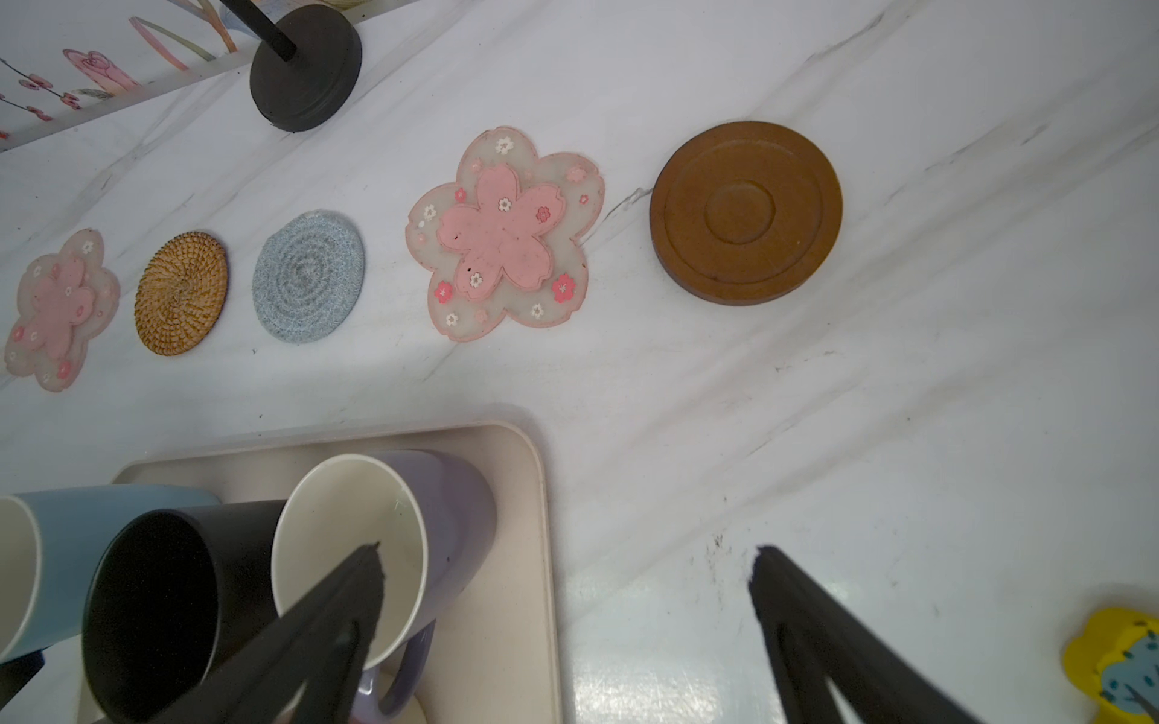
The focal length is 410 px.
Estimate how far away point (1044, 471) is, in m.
0.198
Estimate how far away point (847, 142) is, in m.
0.247
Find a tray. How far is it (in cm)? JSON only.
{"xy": [492, 665], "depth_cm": 24.4}
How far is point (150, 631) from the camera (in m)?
0.214
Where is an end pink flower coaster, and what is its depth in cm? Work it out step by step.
Position in the image: (497, 227)
Edges: (482, 335), (519, 132)
Apparent size = √((519 − 482)² + (335 − 132)²) = 206 px
Physical size ≈ 14.7 cm
Distance from the camera = focal length × physical size / apparent size = 410 × 14.7 / 206 = 29.3 cm
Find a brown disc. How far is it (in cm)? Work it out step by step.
Position in the image: (746, 197)
Edges: (746, 121), (746, 304)
Apparent size = 304 − 121 = 183 px
Physical size ≈ 11.0 cm
Distance from the camera = focal length × physical size / apparent size = 410 × 11.0 / 183 = 24.6 cm
